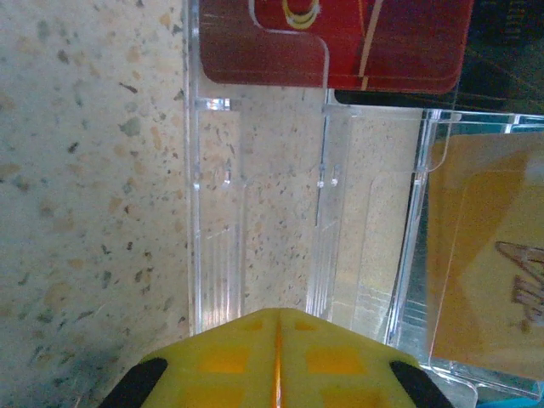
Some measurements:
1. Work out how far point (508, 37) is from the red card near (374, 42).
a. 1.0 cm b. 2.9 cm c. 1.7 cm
b
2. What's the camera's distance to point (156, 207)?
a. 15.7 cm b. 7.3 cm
b
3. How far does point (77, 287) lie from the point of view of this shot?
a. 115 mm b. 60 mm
b
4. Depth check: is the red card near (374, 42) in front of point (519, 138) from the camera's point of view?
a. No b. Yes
b
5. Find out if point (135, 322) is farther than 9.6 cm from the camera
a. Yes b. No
b
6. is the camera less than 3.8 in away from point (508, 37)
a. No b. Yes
b
